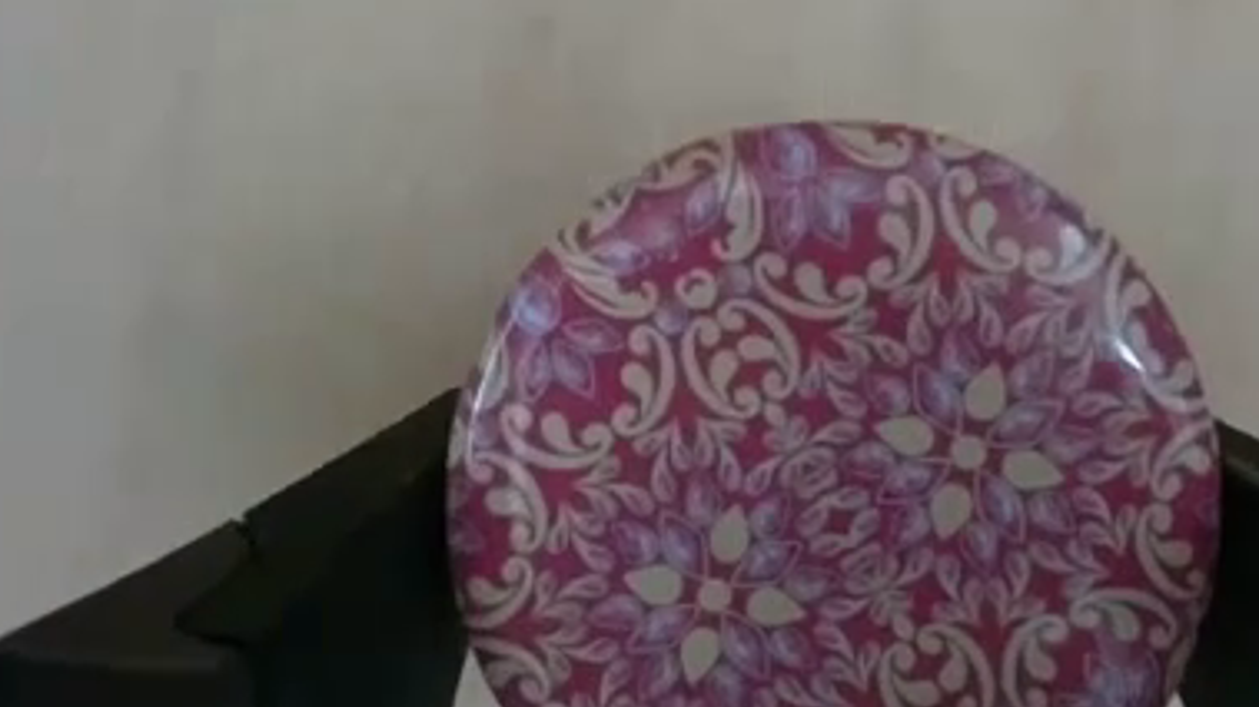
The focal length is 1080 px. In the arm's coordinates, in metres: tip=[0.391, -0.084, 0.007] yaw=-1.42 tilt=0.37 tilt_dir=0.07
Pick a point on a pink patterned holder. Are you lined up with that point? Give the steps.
Pink patterned holder: at (835, 472)
Where the gripper would land: (803, 442)
Offset right in the image ≈ -0.001 m
Offset up in the image ≈ 0.001 m
Image right, in the arm's axes = (cos(yaw), sin(yaw)) = (cos(-1.42), sin(-1.42)) = (0.150, -0.989)
Image up, in the arm's axes = (-sin(yaw), cos(yaw)) = (0.989, 0.150)
Move = offset right × image right + offset up × image up = -0.001 × (0.150, -0.989) + 0.001 × (0.989, 0.150) = (0.001, 0.001) m
New position = tip + move = (0.391, -0.084) + (0.001, 0.001) = (0.392, -0.083) m
Distance to move = √(0.001² + 0.001²) = 0.001 m
Lined up (within 0.02 m)? 0.001 < 0.02, so yes
